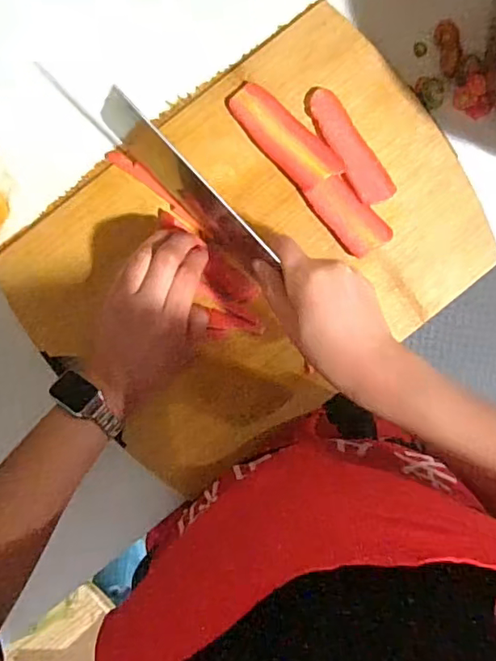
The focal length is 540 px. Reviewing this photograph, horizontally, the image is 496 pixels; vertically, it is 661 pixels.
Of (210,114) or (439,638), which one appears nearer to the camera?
(439,638)

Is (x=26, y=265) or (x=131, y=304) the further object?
(x=26, y=265)

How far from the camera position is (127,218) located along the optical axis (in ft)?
1.50

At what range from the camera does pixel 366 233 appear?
0.47m

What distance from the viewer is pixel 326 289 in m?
0.36

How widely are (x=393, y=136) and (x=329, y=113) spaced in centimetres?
6.1

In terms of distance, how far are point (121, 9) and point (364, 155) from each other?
0.23 metres

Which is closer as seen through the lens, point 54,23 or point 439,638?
point 439,638

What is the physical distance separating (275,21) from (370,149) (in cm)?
13.3

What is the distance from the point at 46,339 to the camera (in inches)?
18.09

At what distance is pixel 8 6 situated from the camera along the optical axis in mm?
425

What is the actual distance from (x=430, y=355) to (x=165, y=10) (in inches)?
48.86

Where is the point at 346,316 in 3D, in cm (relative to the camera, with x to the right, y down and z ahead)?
(6.5, -0.9, 35.7)

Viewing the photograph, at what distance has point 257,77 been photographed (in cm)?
45.6

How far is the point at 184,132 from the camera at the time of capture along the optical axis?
0.45 meters

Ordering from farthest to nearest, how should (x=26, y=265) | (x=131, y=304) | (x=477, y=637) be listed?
1. (x=26, y=265)
2. (x=131, y=304)
3. (x=477, y=637)

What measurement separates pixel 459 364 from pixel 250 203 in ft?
3.97

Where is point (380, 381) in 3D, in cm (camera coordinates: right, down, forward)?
(8.5, 3.3, 35.2)

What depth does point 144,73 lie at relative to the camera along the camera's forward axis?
44.7cm

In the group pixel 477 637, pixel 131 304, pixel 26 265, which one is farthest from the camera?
pixel 26 265

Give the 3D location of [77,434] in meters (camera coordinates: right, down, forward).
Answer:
(-0.130, 0.079, 0.412)

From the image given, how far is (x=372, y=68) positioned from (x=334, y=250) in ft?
0.52

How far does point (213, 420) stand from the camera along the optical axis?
0.49m
